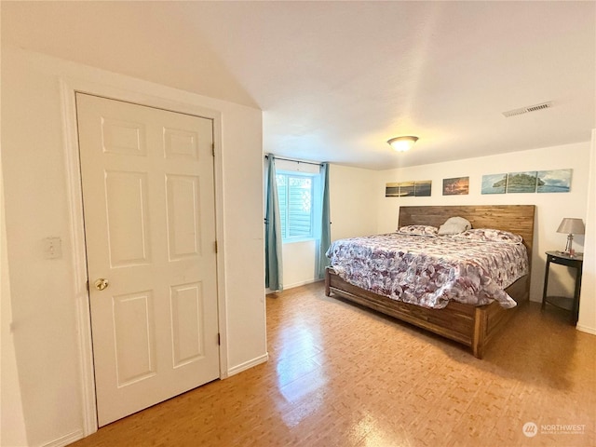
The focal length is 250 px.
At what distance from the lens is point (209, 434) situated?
1494 millimetres

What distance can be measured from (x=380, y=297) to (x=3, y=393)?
305 centimetres

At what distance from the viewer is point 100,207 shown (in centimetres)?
149

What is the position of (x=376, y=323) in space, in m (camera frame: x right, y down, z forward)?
(0.92, 1.17, 2.93)

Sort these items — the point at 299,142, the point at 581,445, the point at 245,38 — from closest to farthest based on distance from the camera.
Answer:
1. the point at 245,38
2. the point at 581,445
3. the point at 299,142

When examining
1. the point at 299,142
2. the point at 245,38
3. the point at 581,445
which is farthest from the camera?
the point at 299,142

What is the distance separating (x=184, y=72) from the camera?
1485 millimetres

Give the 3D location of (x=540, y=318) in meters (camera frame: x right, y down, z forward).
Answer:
(2.87, 1.13, 2.97)

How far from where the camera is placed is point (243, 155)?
1992 mm

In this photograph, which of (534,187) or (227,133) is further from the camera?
(534,187)

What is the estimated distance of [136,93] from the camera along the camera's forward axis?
1.55 metres

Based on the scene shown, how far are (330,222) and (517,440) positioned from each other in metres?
3.38

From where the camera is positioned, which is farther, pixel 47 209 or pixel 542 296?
pixel 542 296

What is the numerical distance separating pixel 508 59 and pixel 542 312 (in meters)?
3.31

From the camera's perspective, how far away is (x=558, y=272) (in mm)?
3338

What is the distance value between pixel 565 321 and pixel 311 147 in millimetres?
3625

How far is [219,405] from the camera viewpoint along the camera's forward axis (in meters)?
1.72

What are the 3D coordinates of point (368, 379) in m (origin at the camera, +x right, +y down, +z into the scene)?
(0.55, 1.22, 1.97)

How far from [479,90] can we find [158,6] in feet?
6.26

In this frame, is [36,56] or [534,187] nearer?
[36,56]

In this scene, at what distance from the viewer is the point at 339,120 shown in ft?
7.58

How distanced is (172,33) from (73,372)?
1.89 meters

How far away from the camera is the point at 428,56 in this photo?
51.8 inches
